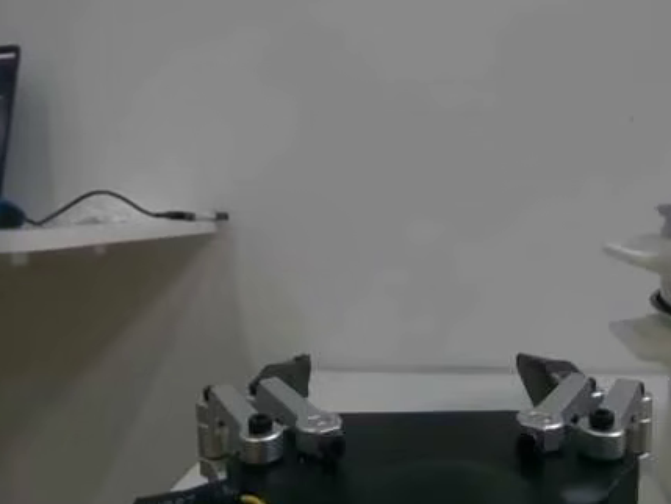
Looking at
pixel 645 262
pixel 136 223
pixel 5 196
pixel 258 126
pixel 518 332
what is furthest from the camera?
pixel 5 196

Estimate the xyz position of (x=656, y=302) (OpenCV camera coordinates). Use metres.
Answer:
(0.228, 0.036, 0.344)

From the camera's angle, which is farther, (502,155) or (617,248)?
(502,155)

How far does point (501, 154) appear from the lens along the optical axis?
0.641 m

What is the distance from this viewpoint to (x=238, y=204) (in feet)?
2.387

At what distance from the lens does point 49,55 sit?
2.548 ft

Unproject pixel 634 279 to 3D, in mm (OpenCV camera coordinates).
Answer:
(381, 35, 618)

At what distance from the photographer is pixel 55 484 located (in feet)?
2.666

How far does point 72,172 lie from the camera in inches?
30.75

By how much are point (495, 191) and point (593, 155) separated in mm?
130

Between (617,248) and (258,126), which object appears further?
(258,126)

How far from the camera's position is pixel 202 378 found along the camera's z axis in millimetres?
755

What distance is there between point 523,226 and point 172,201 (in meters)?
0.484

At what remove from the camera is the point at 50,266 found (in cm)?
78.7

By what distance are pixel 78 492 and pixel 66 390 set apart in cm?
15.4

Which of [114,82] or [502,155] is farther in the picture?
[114,82]

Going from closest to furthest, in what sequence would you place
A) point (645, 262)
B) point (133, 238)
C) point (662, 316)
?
point (645, 262), point (662, 316), point (133, 238)

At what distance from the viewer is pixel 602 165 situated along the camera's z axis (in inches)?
24.09

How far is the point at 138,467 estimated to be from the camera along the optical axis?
0.784m

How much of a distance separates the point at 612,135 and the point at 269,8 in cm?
47.7

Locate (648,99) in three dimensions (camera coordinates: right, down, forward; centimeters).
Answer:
(38.4, -18.7, 58.9)

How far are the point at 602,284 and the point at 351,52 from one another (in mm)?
445

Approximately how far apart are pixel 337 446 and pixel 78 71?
2.555 feet
